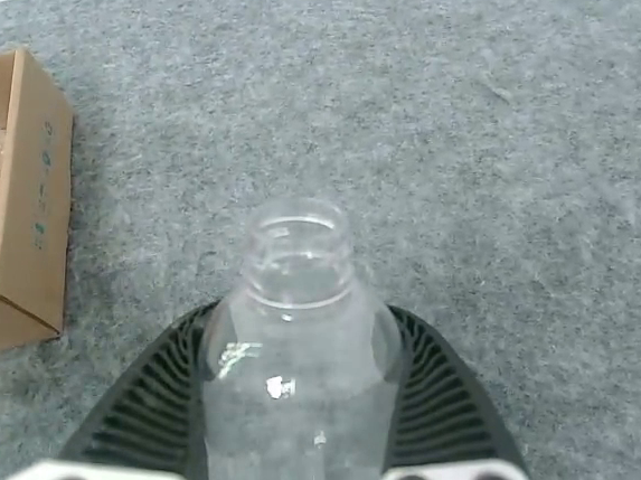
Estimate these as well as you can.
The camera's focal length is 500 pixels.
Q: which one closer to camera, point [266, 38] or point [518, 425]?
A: Point [518, 425].
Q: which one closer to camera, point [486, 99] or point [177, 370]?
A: Point [177, 370].
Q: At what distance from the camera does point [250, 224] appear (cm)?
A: 26.2 cm.
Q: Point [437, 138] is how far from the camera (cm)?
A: 27.2 cm.
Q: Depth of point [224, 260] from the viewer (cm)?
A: 25.5 cm.
